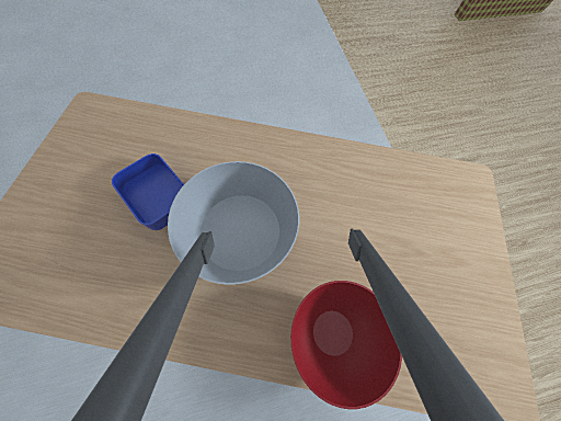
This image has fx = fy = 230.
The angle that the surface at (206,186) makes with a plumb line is 18 deg.
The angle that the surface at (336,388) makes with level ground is 62 deg.
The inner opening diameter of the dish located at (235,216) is 11.9 centimeters.
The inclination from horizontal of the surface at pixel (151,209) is 0 deg.
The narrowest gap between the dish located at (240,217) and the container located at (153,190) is 1.1 centimeters.
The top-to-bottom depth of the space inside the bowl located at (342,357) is 4.2 centimeters.
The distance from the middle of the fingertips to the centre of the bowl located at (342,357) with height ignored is 9.1 centimeters.
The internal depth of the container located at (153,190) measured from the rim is 1.9 centimeters.
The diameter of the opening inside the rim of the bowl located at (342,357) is 8.9 centimeters.
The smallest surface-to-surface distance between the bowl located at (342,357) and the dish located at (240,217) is 3.5 centimeters.
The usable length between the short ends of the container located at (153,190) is 7.6 centimeters.
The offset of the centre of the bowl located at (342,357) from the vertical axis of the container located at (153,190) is 24.6 centimeters.
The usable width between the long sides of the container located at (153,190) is 5.7 centimeters.
